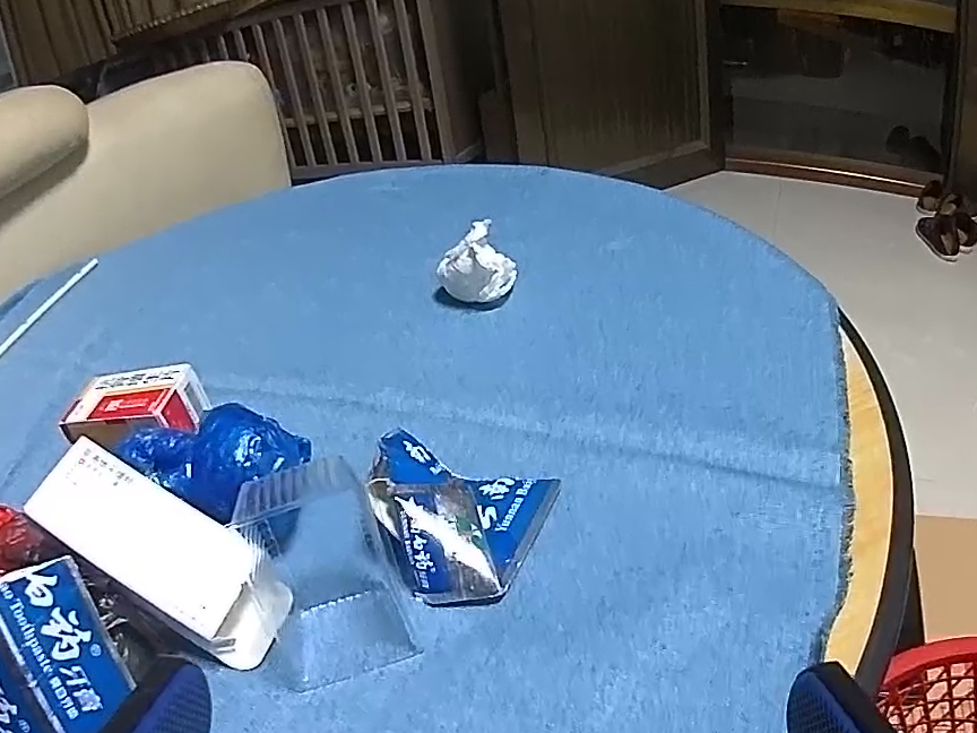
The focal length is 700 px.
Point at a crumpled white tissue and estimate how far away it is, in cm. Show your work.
Pixel: (475, 268)
Edge pixels: (453, 245), (507, 294)
Size in the image = sqrt((507 - 453)**2 + (294 - 245)**2) = 73 px
Physical size ~ 5.0 cm
Distance from the camera = focal length * physical size / size in the image = 700 * 5.0 / 73 = 47.9 cm
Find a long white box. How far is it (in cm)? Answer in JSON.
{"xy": [154, 550], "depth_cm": 26.0}
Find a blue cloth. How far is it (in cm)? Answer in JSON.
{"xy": [595, 385], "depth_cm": 39.0}
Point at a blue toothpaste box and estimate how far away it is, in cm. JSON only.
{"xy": [28, 673], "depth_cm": 19.8}
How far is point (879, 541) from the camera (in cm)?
27.7
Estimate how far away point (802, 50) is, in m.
2.078
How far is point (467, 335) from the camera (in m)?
0.449
